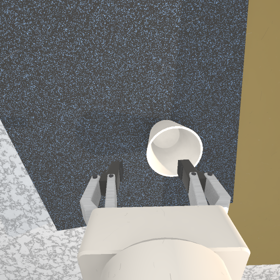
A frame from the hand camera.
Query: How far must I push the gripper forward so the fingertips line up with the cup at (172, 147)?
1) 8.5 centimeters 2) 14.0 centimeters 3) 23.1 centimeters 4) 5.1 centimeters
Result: 2) 14.0 centimeters
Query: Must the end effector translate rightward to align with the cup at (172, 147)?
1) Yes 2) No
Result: 1) Yes
